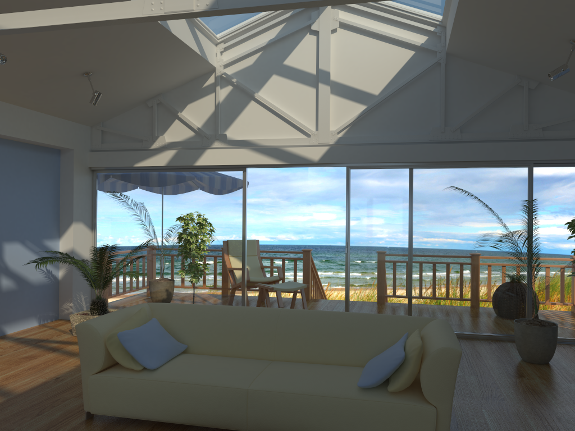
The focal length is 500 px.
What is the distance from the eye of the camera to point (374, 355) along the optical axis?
3.42 m

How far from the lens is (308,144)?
6.03 meters

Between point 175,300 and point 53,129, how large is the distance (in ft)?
8.56

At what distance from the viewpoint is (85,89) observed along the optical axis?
5.67m

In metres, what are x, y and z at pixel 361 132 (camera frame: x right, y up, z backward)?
(0.89, 1.00, -5.96)

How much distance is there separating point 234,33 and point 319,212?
6950 millimetres

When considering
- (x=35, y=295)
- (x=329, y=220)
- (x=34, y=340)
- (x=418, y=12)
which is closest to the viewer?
(x=34, y=340)

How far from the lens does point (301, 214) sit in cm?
1269

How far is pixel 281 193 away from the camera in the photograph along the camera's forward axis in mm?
12698

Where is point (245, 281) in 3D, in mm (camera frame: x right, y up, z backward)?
(-536, -834, -6297)

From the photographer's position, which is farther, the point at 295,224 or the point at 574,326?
the point at 295,224

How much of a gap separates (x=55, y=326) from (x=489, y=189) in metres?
5.36

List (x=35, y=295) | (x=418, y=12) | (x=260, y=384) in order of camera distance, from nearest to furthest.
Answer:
(x=260, y=384) < (x=418, y=12) < (x=35, y=295)

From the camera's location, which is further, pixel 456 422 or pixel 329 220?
pixel 329 220

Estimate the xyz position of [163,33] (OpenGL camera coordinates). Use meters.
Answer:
(-1.27, 1.87, -5.11)

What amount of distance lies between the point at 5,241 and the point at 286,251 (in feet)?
13.4

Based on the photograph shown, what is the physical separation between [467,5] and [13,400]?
4837 mm

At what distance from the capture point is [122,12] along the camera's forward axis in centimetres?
224

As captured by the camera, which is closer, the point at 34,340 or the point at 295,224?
the point at 34,340

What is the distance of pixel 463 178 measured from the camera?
567 centimetres

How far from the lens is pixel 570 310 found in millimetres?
5455

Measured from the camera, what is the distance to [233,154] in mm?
6230

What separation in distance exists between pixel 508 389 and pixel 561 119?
122 inches
